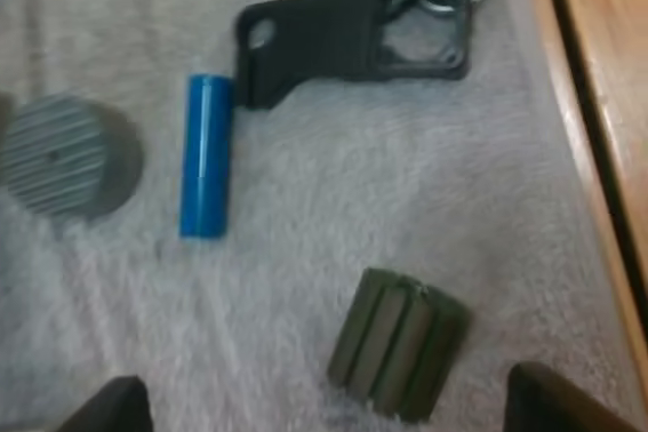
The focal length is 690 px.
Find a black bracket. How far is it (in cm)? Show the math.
Pixel: (294, 40)
Edges: (238, 52), (470, 16)
Size in the image = √((470 - 238)² + (52 - 16)²) = 235 px
True size ≈ 9.0 cm
Distance from the camera = focal length · true size / size in the image = 690 · 9.0 / 235 = 26.4 cm
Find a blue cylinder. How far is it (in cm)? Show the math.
Pixel: (205, 190)
Edges: (202, 237), (211, 75)
Size in the image = √((211 - 202)² + (237 - 75)²) = 162 px
True size ≈ 6.5 cm
Distance from the camera = focal length · true size / size in the image = 690 · 6.5 / 162 = 27.7 cm
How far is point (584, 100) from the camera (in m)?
0.249
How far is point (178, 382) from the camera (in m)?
0.296
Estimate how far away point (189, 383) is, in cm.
29.5
